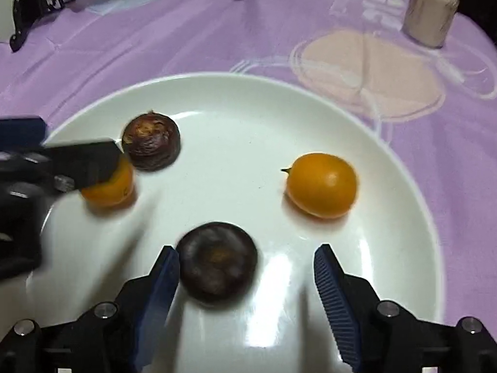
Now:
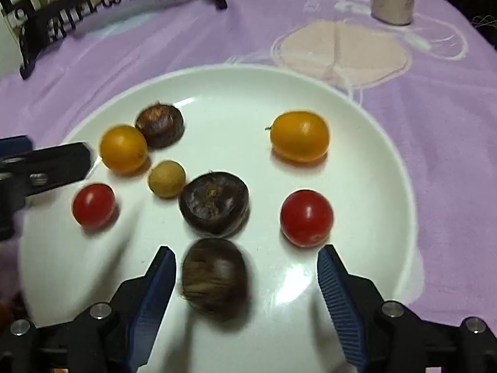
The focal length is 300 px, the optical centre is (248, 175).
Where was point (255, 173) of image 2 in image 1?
[264, 221]
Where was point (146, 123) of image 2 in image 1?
[135, 139]
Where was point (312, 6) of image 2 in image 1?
[338, 10]
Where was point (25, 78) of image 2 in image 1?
[15, 50]
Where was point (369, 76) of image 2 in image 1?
[400, 107]
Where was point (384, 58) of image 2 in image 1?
[416, 87]
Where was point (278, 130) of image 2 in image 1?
[297, 176]
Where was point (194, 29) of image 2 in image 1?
[204, 18]
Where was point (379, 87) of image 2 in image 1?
[410, 123]
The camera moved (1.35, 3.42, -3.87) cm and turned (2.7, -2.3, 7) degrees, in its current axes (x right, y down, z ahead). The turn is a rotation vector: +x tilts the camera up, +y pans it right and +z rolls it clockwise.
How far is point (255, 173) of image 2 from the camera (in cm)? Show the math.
In image 1: (264, 221)
Lens distortion: small
Corrected for the turn = (264, 221) rotated by (-2.7, 2.3, -7) degrees = (283, 233)
Parallax in y = 233 − 173 = 60 px
Pixels from centre = 233 − 175 = 58 px
Depth = (focal length × move down − pixels from centre × move ahead) / parallax = (300 × 3.42 − 58 × (-3.87)) / 60 = (1026 − (-224.46)) / 60 = 1250.46 / 60 = 20.8 cm
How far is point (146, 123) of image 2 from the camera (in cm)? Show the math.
In image 1: (135, 139)
Lens distortion: too large to triangulate
Depth by eye ≈ 22.0 cm
